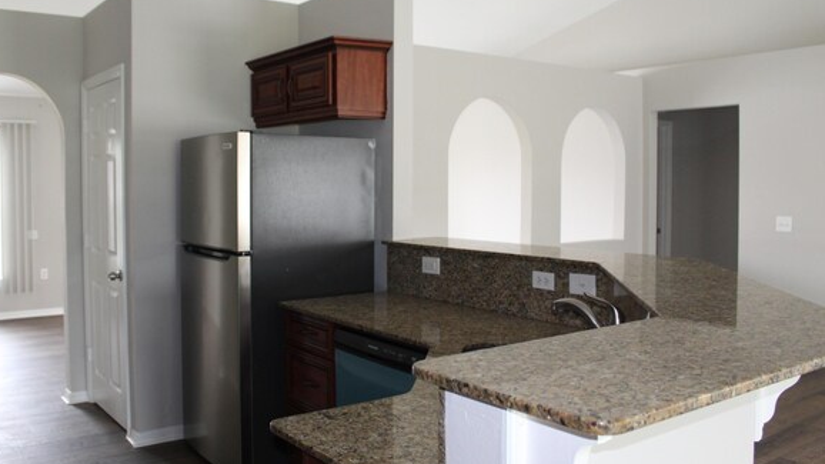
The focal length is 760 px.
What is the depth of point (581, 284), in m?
2.846
